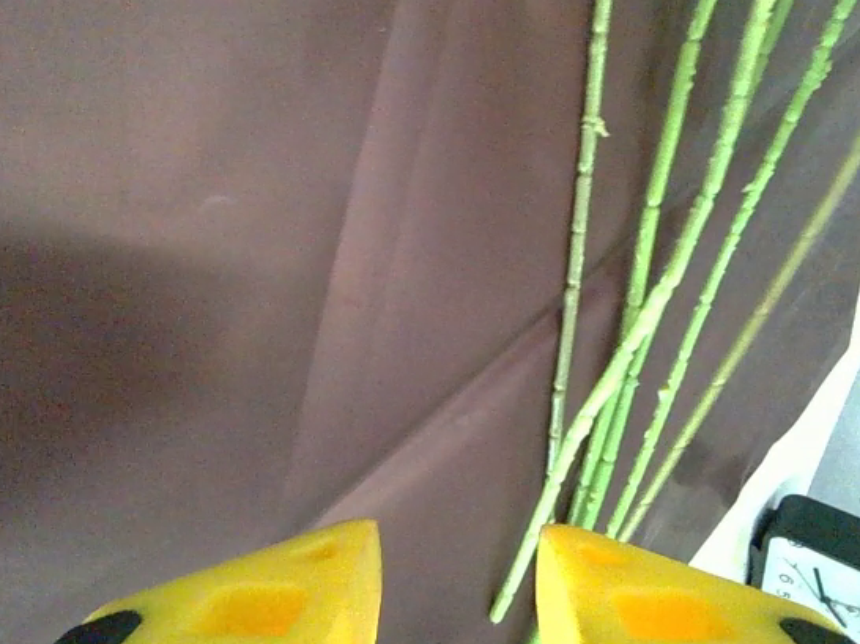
Determine the vertical component, in the gripper camera image, of the green stem at (x=594, y=128)'s offset from the gripper's pointing line. Measure in millimetres. Just the number. Use signs: + is down.
-45
What's the approach distance from the fingertips to the green stem at (x=594, y=128) in millimetres? Just the number.
116
What lateral correction lines the TCP up with the green stem at (x=594, y=128) in millimetres? Just the number. Count left as positive.
-38
